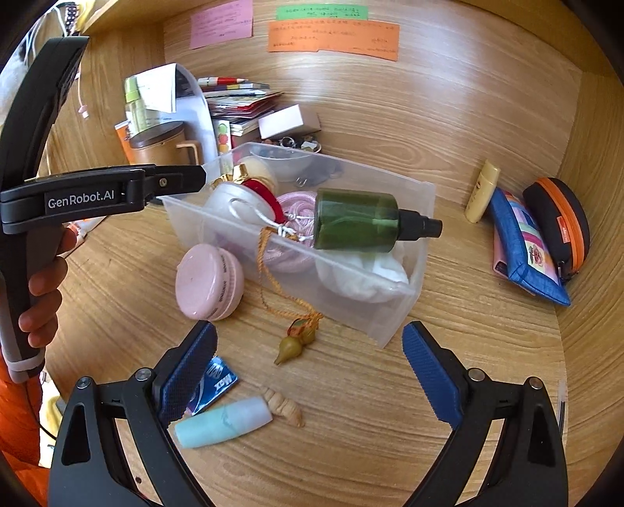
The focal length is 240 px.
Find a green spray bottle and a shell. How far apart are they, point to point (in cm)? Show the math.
Green spray bottle: at (359, 224), depth ~ 14.1 cm
Shell: at (284, 406), depth ~ 13.8 cm
Gap in the image plane ~ 12.7 cm
Depth gap = 14.1 - 13.8 = 0.3 cm
Distance = sqrt(gap in the image plane**2 + depth gap**2) = sqrt(12.7**2 + 0.3**2) = 12.7 cm
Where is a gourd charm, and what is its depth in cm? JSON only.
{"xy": [290, 349], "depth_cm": 17.0}
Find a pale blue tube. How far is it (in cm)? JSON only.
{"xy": [222, 425], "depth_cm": 12.4}
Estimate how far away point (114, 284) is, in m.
0.214
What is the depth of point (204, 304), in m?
0.162
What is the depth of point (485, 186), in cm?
26.8
